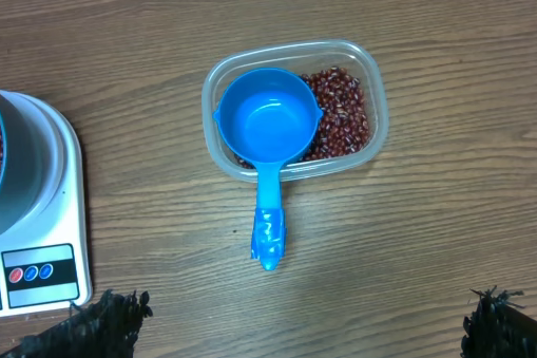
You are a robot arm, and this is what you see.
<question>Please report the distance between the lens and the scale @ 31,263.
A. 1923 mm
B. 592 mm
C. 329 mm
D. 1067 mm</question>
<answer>C</answer>
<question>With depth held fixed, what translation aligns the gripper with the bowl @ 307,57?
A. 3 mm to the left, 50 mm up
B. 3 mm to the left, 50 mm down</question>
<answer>A</answer>
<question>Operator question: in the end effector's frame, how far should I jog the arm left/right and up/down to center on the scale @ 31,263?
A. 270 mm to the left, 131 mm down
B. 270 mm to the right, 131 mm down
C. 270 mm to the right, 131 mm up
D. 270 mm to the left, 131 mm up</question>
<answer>A</answer>
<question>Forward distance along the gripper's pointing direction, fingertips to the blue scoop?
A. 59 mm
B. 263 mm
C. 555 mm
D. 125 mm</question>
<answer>B</answer>
